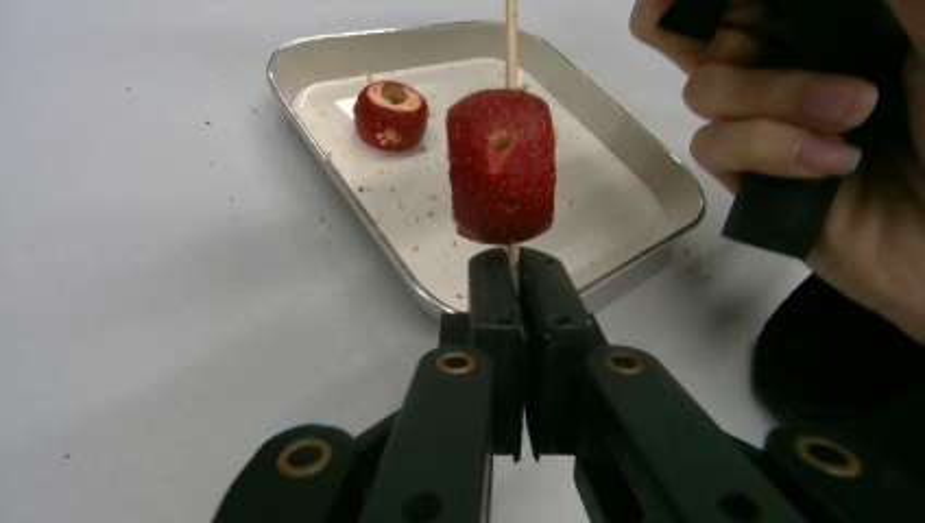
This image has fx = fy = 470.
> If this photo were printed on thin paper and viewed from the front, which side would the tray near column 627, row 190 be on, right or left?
right
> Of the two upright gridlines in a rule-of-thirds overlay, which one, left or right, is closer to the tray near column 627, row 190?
right
